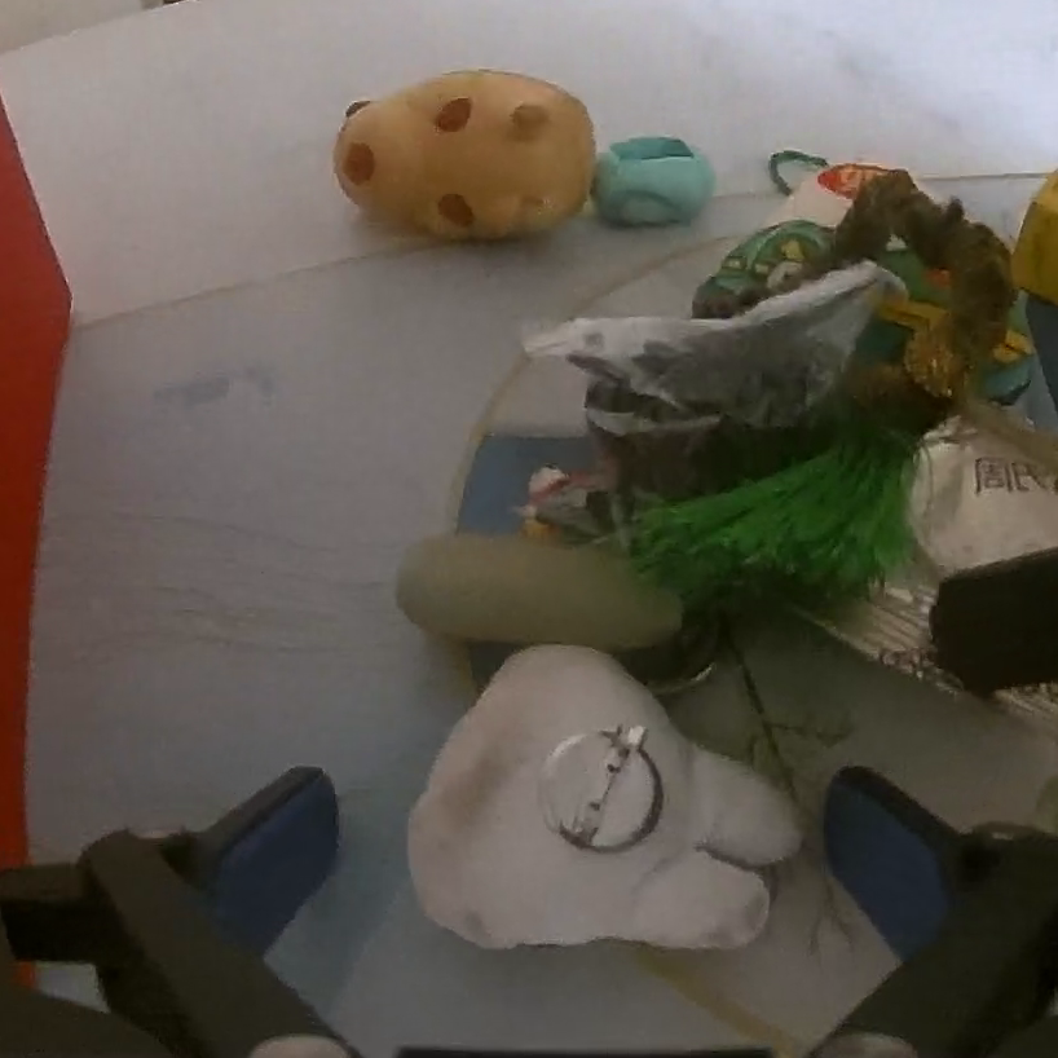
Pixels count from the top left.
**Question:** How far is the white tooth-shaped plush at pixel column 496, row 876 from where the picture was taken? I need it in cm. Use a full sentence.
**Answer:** Along the camera's viewing axis, the white tooth-shaped plush at pixel column 496, row 876 is 13.2 cm out.

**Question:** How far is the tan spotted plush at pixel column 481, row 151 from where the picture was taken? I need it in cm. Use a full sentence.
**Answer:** Along the camera's viewing axis, the tan spotted plush at pixel column 481, row 151 is 23.5 cm out.

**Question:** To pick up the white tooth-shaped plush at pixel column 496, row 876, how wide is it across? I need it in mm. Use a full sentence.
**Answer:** To grasp the white tooth-shaped plush at pixel column 496, row 876, the gripper must open about 54 mm.

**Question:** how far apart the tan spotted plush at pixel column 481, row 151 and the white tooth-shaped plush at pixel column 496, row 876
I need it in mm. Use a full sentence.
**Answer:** The Euclidean distance from the tan spotted plush at pixel column 481, row 151 to the white tooth-shaped plush at pixel column 496, row 876 measures 183 mm.

